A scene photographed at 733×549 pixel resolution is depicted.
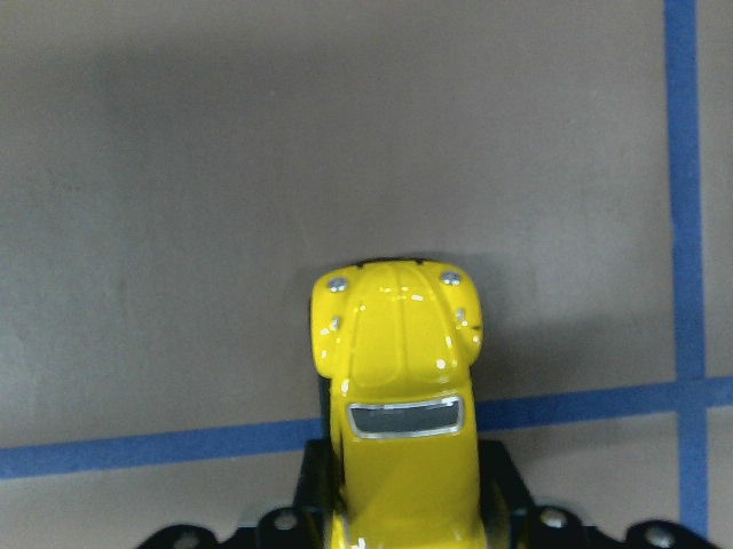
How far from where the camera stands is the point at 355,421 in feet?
0.44

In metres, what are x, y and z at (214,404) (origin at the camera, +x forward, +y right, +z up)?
(0.167, -0.049, -0.041)

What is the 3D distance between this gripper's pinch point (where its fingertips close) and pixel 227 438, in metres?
0.06

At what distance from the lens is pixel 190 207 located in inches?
6.32

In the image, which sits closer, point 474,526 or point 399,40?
point 474,526

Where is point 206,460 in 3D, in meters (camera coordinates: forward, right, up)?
(0.168, -0.052, -0.059)

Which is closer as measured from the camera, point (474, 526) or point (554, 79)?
point (474, 526)

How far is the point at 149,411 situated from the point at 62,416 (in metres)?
0.03

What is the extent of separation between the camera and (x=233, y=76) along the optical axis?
0.516 ft

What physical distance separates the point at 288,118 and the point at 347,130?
0.060 ft

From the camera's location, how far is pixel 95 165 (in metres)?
0.16

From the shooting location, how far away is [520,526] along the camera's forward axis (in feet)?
0.38

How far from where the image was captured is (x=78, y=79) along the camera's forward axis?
155 millimetres

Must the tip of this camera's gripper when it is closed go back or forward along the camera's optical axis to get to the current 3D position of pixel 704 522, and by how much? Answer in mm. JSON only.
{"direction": "forward", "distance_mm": 21}

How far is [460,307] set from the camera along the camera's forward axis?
14.6cm

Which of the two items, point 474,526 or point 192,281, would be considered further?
point 192,281

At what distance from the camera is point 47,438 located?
165mm

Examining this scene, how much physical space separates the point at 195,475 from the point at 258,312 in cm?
5.6

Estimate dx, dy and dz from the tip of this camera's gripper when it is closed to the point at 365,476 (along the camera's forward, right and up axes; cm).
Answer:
(-2.8, -1.3, 0.8)

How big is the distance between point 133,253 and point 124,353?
1.24 inches

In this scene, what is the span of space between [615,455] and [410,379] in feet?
0.29

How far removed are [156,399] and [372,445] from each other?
75 mm

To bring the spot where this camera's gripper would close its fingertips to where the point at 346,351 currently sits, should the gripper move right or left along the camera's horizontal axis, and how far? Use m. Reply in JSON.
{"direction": "left", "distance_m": 0.019}

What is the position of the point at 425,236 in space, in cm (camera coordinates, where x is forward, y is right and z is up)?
(16.6, 1.7, 1.2)

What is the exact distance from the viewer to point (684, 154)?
0.17 meters
